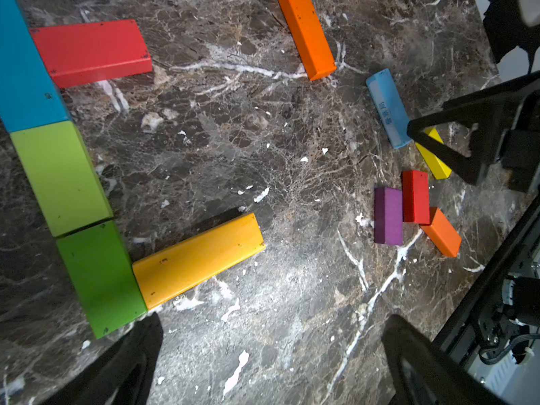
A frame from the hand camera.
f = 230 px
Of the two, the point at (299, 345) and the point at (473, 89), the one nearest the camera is the point at (299, 345).
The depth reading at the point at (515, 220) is 41 cm.
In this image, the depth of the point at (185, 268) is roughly 16 cm.
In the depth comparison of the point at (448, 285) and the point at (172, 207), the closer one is the point at (172, 207).
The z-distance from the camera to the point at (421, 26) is 34 cm.
